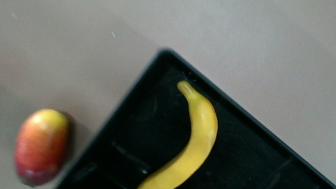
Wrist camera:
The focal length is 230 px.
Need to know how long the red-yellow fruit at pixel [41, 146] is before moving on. 11.6 centimetres
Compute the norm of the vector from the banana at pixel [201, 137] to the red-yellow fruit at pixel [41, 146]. 22.2 centimetres
